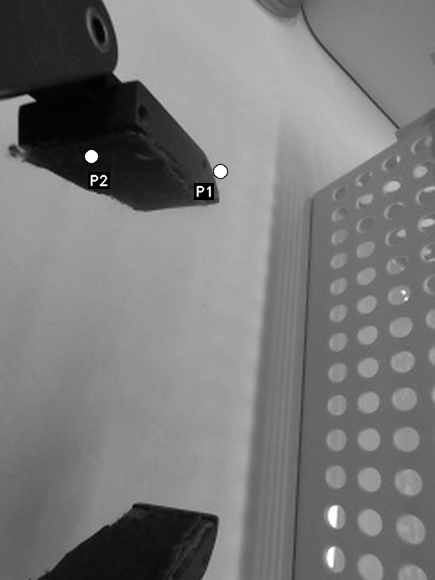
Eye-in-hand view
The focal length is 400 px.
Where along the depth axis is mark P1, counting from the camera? 198 millimetres.
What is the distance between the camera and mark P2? 72 millimetres.
